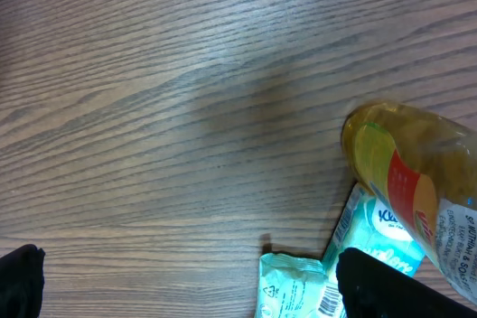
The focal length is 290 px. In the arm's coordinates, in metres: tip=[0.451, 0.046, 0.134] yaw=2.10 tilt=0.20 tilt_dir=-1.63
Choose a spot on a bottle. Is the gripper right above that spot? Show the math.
Bottle: at (418, 156)
Where the gripper would land: (229, 145)
Gap right in the image ≈ 0.080 m
Gap up in the image ≈ 0.026 m (measured in the arm's xy plane; from this camera angle, the point appears below the landing spot)
Image right, in the arm's axes = (cos(yaw), sin(yaw)) = (cos(2.10), sin(2.10)) = (-0.505, 0.863)
Image up, in the arm's axes = (-sin(yaw), cos(yaw)) = (-0.863, -0.505)
Move = gap right × image right + gap up × image up = 0.080 × (-0.505, 0.863) + 0.026 × (-0.863, -0.505) = (-0.063, 0.056) m
Target = tip + move = (0.451, 0.046) + (-0.063, 0.056) = (0.388, 0.102) m
Length of the move = √((-0.063)² + 0.056²) = 0.084 m
Lined up (within 0.02 m)? 0.084 ≥ 0.02, so no
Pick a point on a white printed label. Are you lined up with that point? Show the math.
White printed label: at (462, 235)
Where the gripper would land: (229, 145)
Gap right in the image ≈ 0.080 m
Gap up in the image ≈ 0.012 m (measured in the arm's xy plane; from this camera angle, the point appears below the landing spot)
Image right, in the arm's axes = (cos(yaw), sin(yaw)) = (cos(2.10), sin(2.10)) = (-0.505, 0.863)
Image up, in the arm's axes = (-sin(yaw), cos(yaw)) = (-0.863, -0.505)
Move = gap right × image right + gap up × image up = 0.080 × (-0.505, 0.863) + 0.012 × (-0.863, -0.505) = (-0.051, 0.063) m
Target = tip + move = (0.451, 0.046) + (-0.051, 0.063) = (0.400, 0.109) m
Length of the move = √((-0.051)² + 0.063²) = 0.081 m
Lined up (within 0.02 m)? 0.081 ≥ 0.02, so no
